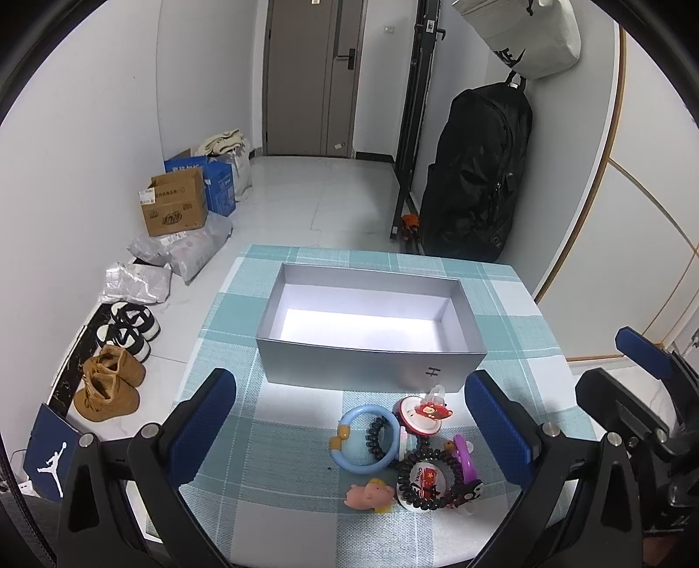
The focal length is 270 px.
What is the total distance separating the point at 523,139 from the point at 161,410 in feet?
3.507

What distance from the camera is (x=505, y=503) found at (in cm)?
14.8

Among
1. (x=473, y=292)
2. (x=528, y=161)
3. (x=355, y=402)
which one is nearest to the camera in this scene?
(x=355, y=402)

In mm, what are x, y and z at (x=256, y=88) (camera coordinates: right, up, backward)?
(-822, 1870, -1758)

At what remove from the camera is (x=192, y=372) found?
8.71 inches

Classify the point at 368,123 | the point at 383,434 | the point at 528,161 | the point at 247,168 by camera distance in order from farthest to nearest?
the point at 368,123, the point at 247,168, the point at 528,161, the point at 383,434

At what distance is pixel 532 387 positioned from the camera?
23.5 cm

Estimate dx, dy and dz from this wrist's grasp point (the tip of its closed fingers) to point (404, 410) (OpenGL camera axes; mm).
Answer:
(46, -57, -73)

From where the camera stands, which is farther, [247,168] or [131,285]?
[247,168]

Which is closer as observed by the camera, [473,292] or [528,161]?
[473,292]

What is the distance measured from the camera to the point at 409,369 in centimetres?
20.5

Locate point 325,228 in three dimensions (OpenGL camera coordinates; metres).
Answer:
(-0.113, 0.342, -1.289)

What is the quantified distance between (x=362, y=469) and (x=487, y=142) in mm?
528

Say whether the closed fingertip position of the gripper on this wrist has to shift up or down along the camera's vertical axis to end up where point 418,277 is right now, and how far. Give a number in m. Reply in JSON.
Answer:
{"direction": "up", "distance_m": 0.056}

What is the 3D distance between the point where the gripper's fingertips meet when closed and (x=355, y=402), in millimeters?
110

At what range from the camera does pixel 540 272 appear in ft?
1.383

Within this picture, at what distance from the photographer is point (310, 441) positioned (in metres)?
0.193

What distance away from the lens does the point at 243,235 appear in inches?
46.74

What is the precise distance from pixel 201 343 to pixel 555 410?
0.389 meters

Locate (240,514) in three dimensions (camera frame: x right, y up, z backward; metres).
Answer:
(-0.079, -0.159, -0.137)

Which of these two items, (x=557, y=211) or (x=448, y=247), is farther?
(x=448, y=247)

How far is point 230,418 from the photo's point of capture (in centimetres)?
19.7

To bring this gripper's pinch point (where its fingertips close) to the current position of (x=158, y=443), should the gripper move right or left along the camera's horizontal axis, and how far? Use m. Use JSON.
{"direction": "left", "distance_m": 0.054}

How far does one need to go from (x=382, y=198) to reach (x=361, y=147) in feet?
3.222

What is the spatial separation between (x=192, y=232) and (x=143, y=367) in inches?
22.86

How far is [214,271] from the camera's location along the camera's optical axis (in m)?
0.986

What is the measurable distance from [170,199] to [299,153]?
1758mm
